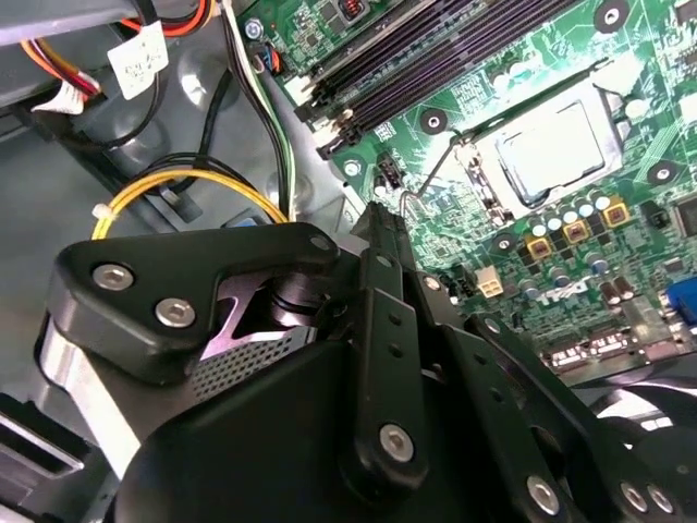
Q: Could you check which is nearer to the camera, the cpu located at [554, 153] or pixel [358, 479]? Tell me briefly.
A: Going with pixel [358, 479].
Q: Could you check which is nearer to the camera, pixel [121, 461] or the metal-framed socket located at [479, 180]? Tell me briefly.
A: Going with pixel [121, 461].
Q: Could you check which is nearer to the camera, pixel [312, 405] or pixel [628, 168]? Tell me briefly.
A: Going with pixel [312, 405].
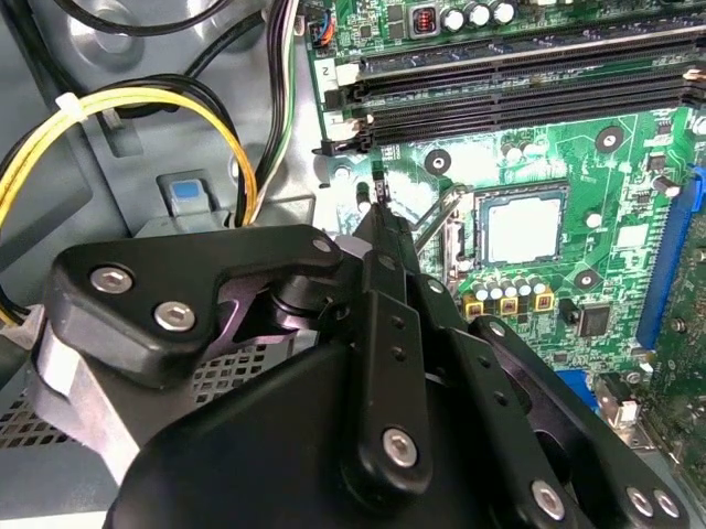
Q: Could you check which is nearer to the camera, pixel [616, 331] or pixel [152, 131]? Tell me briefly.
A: Going with pixel [152, 131].
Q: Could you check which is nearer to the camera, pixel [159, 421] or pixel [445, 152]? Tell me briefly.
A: Going with pixel [159, 421].
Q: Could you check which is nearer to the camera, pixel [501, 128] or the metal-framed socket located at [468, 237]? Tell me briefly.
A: Going with pixel [501, 128].
